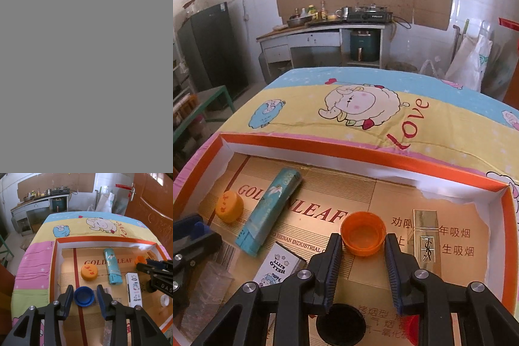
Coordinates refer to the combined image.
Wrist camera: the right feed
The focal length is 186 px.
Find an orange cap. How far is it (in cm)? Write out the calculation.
Pixel: (364, 233)
Opposite edges: (356, 212), (372, 255)
Size in pixels = √((372 − 356)² + (255 − 212)²) = 46 px
Real size ≈ 3.1 cm
Distance from the camera = focal length × real size ÷ size in pixels = 186 × 3.1 ÷ 46 = 12.5 cm
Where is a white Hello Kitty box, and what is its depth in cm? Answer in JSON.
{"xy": [276, 268], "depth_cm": 10.3}
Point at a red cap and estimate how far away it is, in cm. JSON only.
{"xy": [410, 328], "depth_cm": 8.6}
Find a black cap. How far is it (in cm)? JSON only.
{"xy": [341, 326], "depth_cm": 8.8}
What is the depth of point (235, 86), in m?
1.748
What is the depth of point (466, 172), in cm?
12.4
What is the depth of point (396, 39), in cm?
128.2
